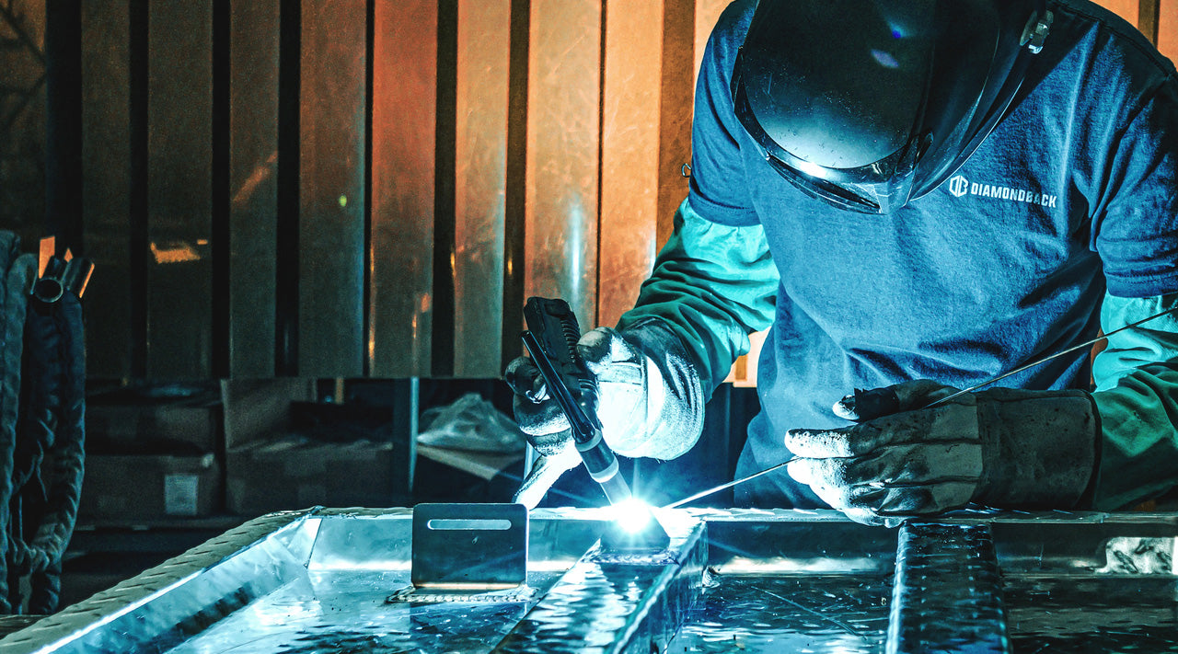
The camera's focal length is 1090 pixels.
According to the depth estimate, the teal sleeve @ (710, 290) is 1.39 metres from the camera.
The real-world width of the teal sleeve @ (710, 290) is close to 0.17 metres.
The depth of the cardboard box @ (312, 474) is 2.10 metres.
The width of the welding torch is 0.05 metres.
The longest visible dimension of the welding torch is 0.22 metres.
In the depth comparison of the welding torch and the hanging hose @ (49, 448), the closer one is the welding torch.
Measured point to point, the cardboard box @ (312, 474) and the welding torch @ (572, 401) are 1.18 metres apart.
